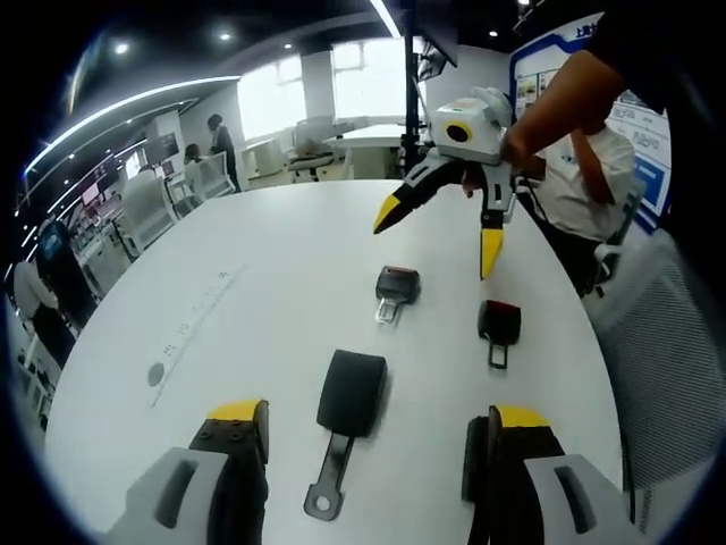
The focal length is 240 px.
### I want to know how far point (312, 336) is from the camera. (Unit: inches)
Around 10.8 inches.

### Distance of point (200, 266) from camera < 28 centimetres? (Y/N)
N

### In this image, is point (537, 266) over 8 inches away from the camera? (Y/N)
Y

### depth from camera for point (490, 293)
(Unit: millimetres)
Maybe 309 millimetres.

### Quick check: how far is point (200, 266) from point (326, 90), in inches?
Best guess: 191.1 inches.

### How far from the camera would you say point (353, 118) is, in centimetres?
It's about 360.6 centimetres away.

